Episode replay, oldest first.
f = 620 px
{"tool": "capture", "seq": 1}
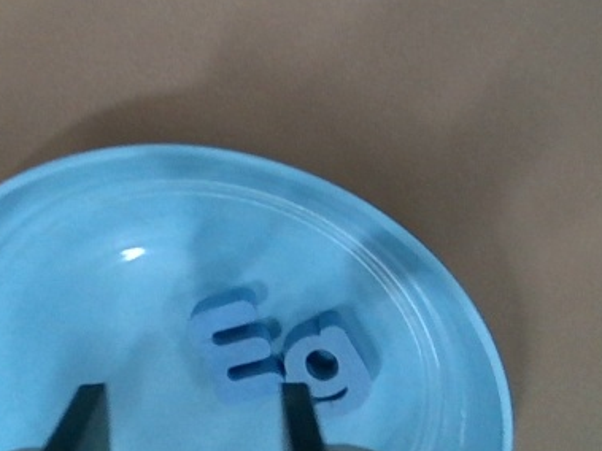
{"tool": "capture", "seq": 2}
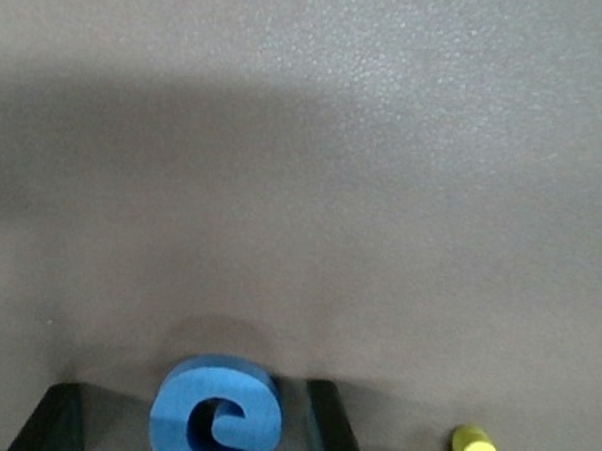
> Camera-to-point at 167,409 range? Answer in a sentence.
The depth is 14.3 centimetres.
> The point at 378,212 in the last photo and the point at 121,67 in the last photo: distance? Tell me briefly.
Approximately 6.7 centimetres.
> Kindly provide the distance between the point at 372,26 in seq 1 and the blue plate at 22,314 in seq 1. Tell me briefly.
About 14.3 centimetres apart.
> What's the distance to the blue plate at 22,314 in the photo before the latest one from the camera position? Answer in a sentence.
It's roughly 19.8 centimetres from the lens.
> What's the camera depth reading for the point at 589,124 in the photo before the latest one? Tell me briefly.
Estimated at 18.0 centimetres.
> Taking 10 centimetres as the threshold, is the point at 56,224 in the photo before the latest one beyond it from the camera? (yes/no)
Yes
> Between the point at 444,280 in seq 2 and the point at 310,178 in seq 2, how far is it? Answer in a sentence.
It's about 4.0 centimetres.
